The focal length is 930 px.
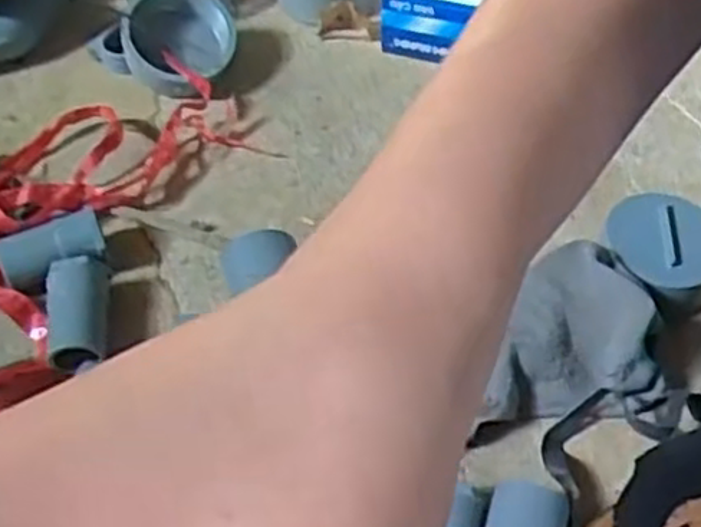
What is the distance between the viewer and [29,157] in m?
0.544

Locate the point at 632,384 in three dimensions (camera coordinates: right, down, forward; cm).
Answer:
(13.3, 5.7, 43.4)

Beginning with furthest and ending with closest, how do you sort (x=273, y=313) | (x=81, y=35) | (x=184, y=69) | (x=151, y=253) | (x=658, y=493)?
1. (x=81, y=35)
2. (x=184, y=69)
3. (x=151, y=253)
4. (x=658, y=493)
5. (x=273, y=313)

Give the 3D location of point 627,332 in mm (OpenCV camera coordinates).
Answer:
(126, 31, 422)

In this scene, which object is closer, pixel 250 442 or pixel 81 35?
pixel 250 442

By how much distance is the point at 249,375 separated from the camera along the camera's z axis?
0.399 feet

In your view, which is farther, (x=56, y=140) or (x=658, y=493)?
(x=56, y=140)

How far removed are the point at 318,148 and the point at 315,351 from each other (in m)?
0.438

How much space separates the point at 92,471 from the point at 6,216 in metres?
0.407

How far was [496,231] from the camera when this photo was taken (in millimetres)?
151

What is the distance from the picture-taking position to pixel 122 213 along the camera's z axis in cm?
51.9

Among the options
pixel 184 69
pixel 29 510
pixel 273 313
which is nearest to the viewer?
pixel 29 510

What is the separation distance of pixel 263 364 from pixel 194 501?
0.79 inches

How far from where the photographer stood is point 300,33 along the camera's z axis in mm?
628

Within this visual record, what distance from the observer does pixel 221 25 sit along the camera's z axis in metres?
0.576

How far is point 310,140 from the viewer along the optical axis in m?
0.560

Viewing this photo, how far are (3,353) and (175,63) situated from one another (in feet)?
0.657

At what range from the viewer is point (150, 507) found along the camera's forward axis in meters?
0.112

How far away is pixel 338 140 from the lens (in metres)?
0.561

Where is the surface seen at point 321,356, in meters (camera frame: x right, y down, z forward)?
(-0.004, 0.012, 0.125)

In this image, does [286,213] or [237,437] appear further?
[286,213]

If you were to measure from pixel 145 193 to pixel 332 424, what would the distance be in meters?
0.420

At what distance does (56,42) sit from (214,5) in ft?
0.377
